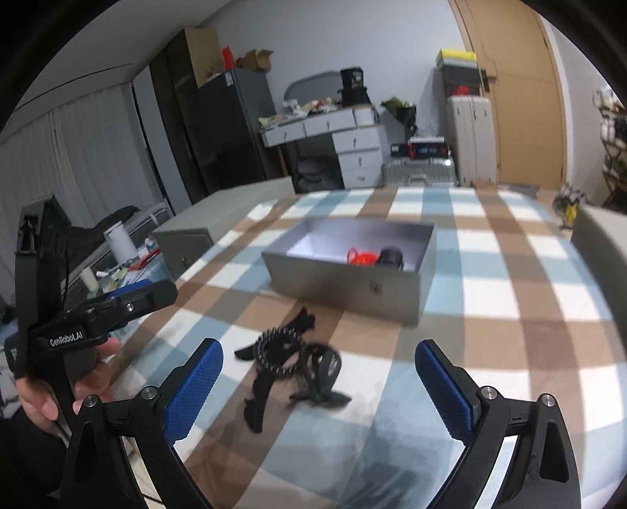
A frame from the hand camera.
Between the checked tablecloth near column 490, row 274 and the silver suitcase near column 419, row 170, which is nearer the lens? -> The checked tablecloth
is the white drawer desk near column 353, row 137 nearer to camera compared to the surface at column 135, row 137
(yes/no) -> Yes
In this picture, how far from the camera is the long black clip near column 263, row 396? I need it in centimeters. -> 18.2 cm
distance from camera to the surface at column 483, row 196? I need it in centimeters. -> 42.9 cm
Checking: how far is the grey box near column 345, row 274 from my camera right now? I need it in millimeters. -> 225 mm
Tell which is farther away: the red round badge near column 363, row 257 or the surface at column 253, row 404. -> The red round badge near column 363, row 257
